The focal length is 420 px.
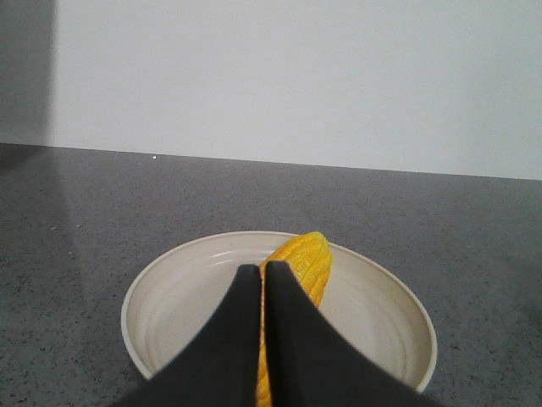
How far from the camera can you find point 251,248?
1.163 ft

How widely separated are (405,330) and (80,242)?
0.929 ft

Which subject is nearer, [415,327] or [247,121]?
[415,327]

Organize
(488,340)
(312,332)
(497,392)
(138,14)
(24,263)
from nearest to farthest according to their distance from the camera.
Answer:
1. (312,332)
2. (497,392)
3. (488,340)
4. (24,263)
5. (138,14)

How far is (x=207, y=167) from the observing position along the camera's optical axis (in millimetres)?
612

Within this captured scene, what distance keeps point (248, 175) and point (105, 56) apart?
259 millimetres

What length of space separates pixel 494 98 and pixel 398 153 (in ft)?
0.50

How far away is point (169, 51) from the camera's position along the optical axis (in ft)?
1.90

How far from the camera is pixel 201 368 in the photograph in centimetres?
6.8

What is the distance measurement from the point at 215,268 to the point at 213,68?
347mm

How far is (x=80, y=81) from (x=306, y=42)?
12.76 inches

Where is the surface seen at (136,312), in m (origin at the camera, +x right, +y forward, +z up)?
(-0.080, 0.268, -0.082)

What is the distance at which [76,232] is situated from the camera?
1.296ft

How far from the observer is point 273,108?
61.0 cm

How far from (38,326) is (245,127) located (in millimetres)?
406

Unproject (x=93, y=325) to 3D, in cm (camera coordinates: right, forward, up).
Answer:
(-11.3, 28.1, -9.4)

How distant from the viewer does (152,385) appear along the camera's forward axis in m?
0.06

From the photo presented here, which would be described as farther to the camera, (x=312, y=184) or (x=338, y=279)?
(x=312, y=184)

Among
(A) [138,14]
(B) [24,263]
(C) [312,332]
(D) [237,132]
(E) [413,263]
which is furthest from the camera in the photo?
(D) [237,132]

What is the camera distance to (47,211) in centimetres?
43.1

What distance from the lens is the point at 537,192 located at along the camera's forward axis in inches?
25.02

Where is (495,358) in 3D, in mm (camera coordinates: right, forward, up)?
(160, 286, -118)

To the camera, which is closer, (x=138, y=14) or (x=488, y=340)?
(x=488, y=340)
